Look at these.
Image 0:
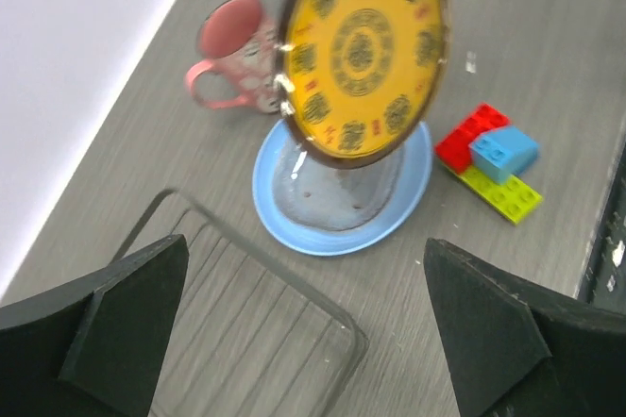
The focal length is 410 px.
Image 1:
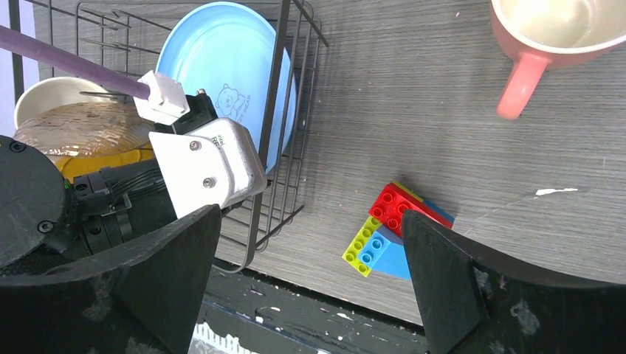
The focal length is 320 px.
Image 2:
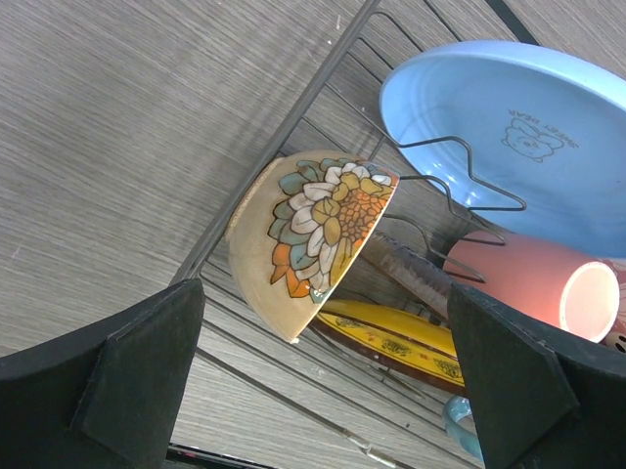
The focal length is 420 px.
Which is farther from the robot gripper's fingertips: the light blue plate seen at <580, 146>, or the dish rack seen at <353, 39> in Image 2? dish rack
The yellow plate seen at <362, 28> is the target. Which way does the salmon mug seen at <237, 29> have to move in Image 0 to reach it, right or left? right
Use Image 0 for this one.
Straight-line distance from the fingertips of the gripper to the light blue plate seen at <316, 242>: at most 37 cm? Yep.
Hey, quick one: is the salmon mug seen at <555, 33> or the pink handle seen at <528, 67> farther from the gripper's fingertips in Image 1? salmon mug
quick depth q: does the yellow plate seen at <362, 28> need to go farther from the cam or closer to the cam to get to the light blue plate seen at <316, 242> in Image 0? farther
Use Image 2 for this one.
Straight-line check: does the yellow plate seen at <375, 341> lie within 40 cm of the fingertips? Yep.
